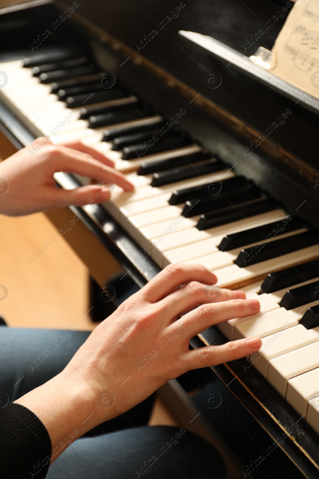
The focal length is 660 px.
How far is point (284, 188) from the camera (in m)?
0.648
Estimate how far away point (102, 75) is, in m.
0.909
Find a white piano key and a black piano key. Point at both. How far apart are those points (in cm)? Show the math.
White piano key: pixel (211, 235), depth ≈ 63.6 cm
Black piano key: pixel (260, 233), depth ≈ 63.0 cm
Offset across the image ≈ 4.6 cm
Depth offset = 63.6 - 63.0 = 0.6 cm
Straight-line distance = sqrt(offset across the image^2 + depth offset^2) = sqrt(4.6^2 + 0.6^2) = 4.6 cm
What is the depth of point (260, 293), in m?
0.577
